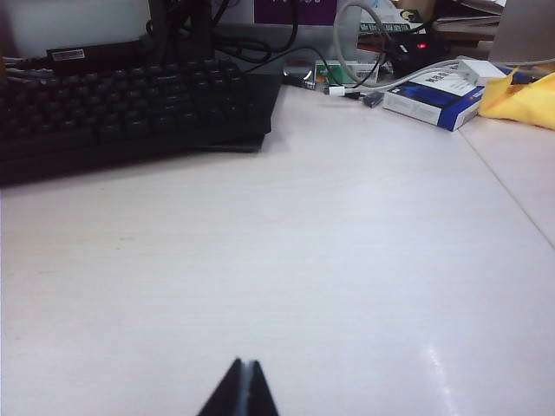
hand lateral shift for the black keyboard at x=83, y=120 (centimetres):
18.1 left
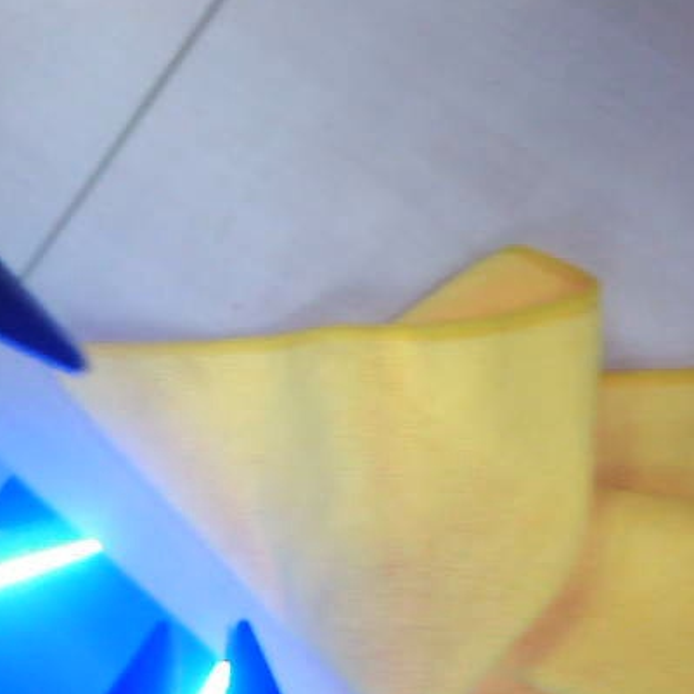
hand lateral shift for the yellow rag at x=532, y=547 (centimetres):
8.4 right
